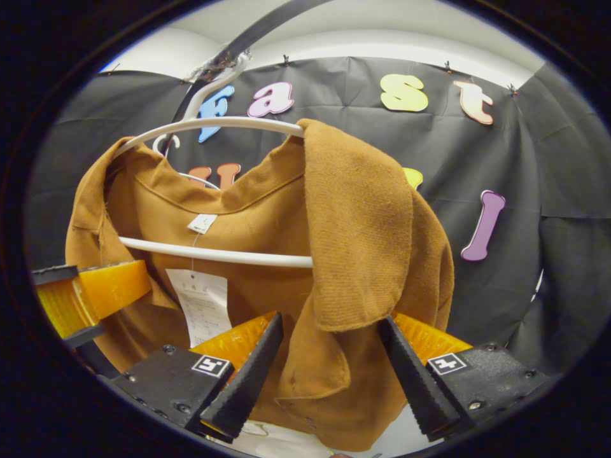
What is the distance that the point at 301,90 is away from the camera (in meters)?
0.673

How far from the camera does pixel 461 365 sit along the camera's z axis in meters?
0.046

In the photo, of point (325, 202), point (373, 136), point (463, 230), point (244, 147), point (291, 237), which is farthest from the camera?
point (244, 147)

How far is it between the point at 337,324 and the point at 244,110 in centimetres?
94.8

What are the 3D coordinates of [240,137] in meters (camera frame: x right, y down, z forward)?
(-0.276, -0.425, 0.738)

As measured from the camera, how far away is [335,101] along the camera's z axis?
659 millimetres

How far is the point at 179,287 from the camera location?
0.148 metres

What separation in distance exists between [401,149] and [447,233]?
1.199 feet

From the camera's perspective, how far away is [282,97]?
2.242ft

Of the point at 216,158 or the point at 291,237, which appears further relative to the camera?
the point at 216,158

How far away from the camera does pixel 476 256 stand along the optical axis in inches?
21.13

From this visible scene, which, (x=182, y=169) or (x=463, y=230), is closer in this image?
(x=463, y=230)

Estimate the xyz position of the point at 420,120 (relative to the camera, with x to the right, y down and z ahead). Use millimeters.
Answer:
(423, -481, 587)

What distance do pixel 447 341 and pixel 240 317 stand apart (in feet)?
0.487

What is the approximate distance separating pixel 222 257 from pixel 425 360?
136mm

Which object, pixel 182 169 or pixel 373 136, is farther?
pixel 182 169

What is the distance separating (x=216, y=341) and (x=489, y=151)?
0.957 m

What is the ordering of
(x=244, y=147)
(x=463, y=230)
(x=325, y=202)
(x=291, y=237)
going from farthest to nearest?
(x=244, y=147)
(x=463, y=230)
(x=291, y=237)
(x=325, y=202)

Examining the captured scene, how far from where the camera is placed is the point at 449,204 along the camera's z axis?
558 millimetres

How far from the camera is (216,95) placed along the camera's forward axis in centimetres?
73.4

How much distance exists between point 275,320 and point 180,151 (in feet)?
3.445

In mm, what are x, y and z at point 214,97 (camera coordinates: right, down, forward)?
(-476, -736, 738)

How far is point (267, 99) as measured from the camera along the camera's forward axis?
69.6cm
